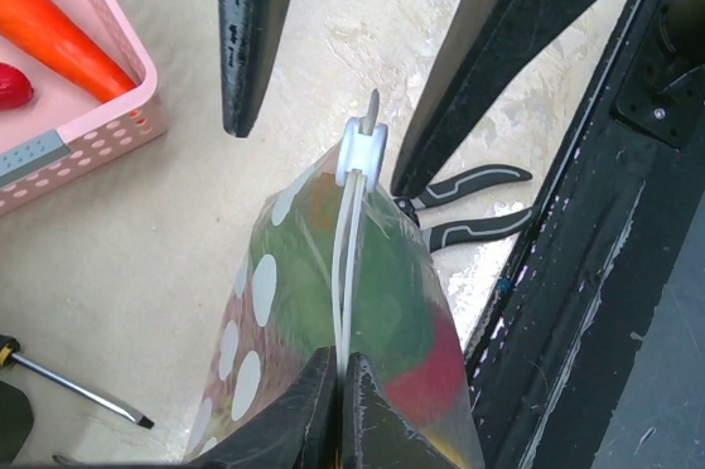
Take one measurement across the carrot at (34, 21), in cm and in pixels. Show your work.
True size ≈ 3.8 cm
Opposite edges: (15, 44), (51, 1)
Size in pixels = √((51 − 15)² + (44 − 1)²) = 56 px
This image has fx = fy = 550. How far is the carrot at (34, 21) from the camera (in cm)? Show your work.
Depth = focal length × true size ÷ size in pixels = 550 × 3.8 ÷ 56 = 37.3 cm
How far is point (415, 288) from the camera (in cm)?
23.7
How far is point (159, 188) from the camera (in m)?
0.386
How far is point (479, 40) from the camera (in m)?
0.091
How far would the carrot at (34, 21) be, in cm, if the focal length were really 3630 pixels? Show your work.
Depth = focal length × true size ÷ size in pixels = 3630 × 3.8 ÷ 56 = 246.3 cm
